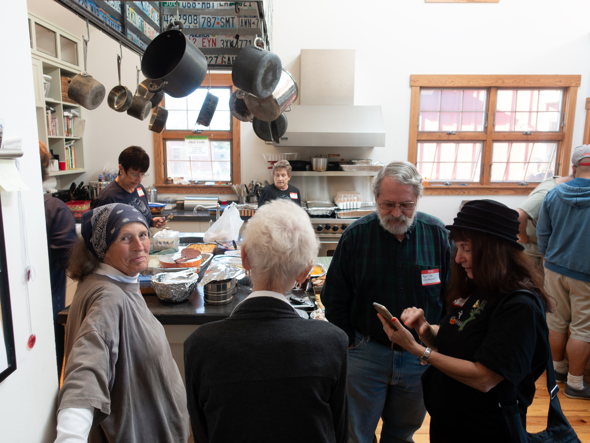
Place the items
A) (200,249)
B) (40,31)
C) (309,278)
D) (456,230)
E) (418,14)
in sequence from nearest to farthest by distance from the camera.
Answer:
1. (456,230)
2. (309,278)
3. (200,249)
4. (40,31)
5. (418,14)

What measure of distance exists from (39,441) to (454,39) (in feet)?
18.1

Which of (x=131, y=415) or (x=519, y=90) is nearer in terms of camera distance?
(x=131, y=415)

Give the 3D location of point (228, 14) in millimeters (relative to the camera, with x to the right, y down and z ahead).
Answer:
(-458, -1411, 2608)

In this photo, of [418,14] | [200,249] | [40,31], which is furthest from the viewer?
[418,14]

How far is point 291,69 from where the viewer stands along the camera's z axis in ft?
16.1

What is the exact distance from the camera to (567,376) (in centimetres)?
295

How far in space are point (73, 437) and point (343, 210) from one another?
3868mm

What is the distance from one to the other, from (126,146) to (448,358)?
15.7 ft

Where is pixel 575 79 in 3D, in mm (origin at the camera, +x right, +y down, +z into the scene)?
(3488, -1767, 4907)

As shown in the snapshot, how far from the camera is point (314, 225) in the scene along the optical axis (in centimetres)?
450

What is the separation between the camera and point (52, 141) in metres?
4.36

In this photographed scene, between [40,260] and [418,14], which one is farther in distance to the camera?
[418,14]

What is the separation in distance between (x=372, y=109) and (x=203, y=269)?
10.3 ft

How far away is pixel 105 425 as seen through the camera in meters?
1.22

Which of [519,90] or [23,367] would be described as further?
[519,90]

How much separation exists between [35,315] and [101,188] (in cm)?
403

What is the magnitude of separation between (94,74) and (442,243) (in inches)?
190

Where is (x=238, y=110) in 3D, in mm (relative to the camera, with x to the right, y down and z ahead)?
(-358, -703, 2426)

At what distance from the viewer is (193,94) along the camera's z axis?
16.6 feet

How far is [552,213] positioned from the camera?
9.60 feet

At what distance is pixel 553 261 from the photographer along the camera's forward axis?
2.92m

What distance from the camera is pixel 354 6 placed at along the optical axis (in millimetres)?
4835
